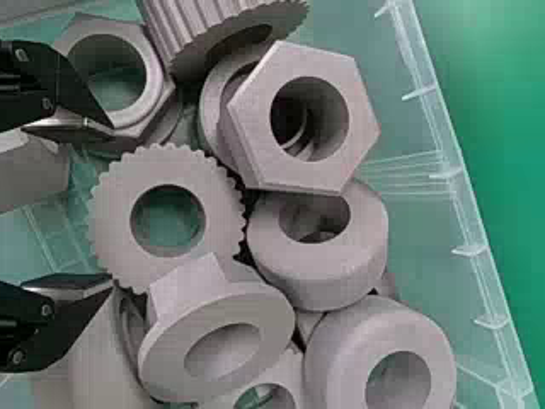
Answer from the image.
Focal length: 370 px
Find the depth of the flanged nut at [167, 346]. Give it in inches. Tell me briefly.
Answer:
I'd estimate 7.9 inches.
Between pixel [149, 285] and the flanged nut at [167, 346], what's the distance (inches)? Tell me briefly.
Answer:
About 2.1 inches apart.
Give me the range from the camera to pixel [263, 69]. Give it in inches. Tell me briefly.
Answer:
About 8.1 inches.
How far off is pixel [177, 324] from whoever took this picture (inches)? Tell me briefly.
Answer:
7.6 inches.
Please compare pixel [513, 109] and pixel [370, 51] and say which is nearer to the camera. Tell me briefly.
Answer:
pixel [370, 51]
Determine the distance from pixel [9, 259] to pixel [370, 51]. Give it in inches. Tell me briefly.
Answer:
I get 11.4 inches.
